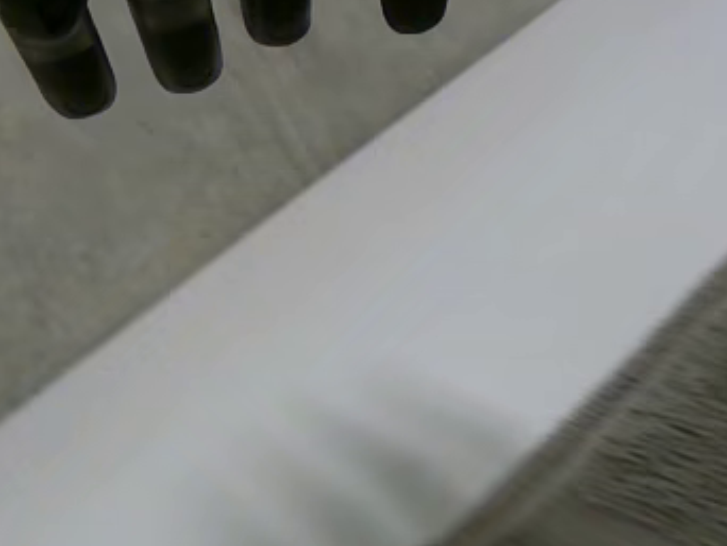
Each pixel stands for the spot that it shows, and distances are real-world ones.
Prompt: Please compute the straight-line distance between the spot at pixel (122, 536) and the spot at pixel (592, 222).
Response: about 23.4 cm

Prompt: Estimate the camera's range to the spot at pixel (581, 485).
Response: about 23.6 cm

Prompt: Which is farther away in this picture, the spot at pixel (164, 122) or the spot at pixel (122, 536)?
Response: the spot at pixel (164, 122)

